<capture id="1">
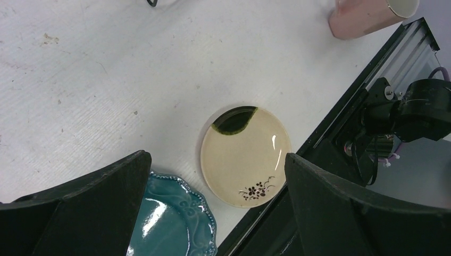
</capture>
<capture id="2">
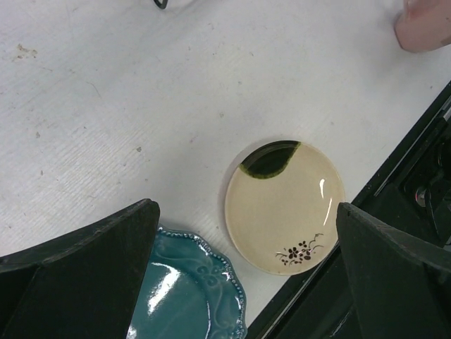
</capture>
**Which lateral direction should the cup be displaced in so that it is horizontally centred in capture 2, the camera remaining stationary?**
left

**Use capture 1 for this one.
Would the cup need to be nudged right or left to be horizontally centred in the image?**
left

